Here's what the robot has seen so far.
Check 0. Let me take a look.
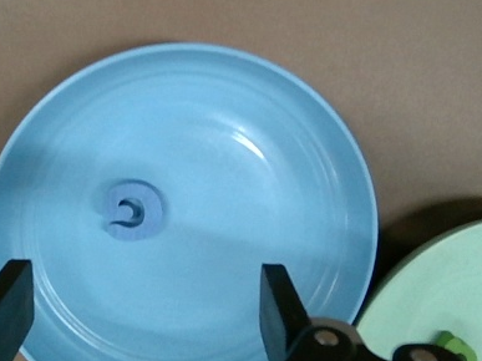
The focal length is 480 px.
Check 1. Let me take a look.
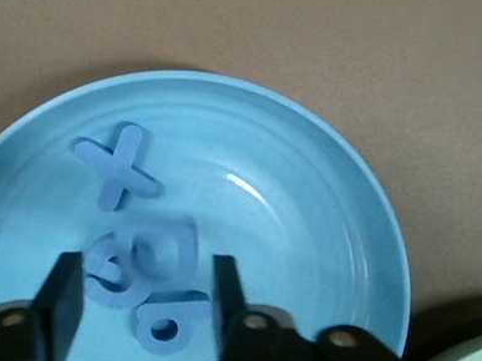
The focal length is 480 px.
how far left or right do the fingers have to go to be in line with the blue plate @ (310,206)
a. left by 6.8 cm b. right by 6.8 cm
b

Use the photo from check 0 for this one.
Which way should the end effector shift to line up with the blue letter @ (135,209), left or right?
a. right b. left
b

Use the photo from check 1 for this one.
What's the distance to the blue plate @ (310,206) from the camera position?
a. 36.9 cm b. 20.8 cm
b

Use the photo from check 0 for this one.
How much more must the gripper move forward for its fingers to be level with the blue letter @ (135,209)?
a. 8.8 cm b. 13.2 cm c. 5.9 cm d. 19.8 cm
a

